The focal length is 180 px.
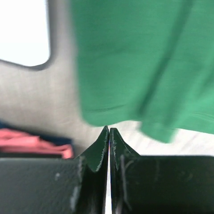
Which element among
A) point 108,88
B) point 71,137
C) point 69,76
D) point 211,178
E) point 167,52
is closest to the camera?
point 211,178

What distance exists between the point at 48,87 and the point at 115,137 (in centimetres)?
11.8

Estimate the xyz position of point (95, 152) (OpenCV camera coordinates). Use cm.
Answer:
(-0.6, 2.3, 9.0)

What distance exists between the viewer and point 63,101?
0.699ft

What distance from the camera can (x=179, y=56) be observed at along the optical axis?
0.462 ft

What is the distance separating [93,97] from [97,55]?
0.132 ft

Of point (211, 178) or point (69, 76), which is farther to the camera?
point (69, 76)

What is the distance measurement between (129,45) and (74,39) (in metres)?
0.049

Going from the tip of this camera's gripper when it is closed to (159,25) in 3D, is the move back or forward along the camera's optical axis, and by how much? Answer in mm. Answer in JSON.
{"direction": "back", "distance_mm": 22}

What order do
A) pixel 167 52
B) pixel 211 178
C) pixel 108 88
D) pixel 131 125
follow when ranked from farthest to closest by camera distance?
pixel 131 125 → pixel 108 88 → pixel 167 52 → pixel 211 178

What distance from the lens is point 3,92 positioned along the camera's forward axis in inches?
8.75

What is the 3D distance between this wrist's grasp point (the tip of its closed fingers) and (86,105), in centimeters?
3.8

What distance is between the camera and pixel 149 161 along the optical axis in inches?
1.33

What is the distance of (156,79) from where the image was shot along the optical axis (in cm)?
16.1

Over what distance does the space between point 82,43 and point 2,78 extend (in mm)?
122

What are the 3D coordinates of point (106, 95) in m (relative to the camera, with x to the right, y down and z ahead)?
(0.000, -0.011, 0.167)

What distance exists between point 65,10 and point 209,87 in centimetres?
13.9

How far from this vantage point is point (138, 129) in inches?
8.85

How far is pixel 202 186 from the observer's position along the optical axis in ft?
0.100

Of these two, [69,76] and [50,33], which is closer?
[50,33]

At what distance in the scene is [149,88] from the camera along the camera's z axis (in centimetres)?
16.9

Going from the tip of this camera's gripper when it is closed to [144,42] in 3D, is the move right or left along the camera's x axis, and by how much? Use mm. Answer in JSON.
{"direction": "right", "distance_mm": 26}

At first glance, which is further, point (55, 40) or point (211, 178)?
point (55, 40)

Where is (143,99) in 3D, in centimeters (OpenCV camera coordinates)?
(3.8, -0.8, 18.0)

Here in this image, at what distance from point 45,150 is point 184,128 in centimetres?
18.7

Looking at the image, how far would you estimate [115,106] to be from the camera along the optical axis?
0.174 metres

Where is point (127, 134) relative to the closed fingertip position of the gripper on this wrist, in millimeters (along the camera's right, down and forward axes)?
(24, 18, 88)
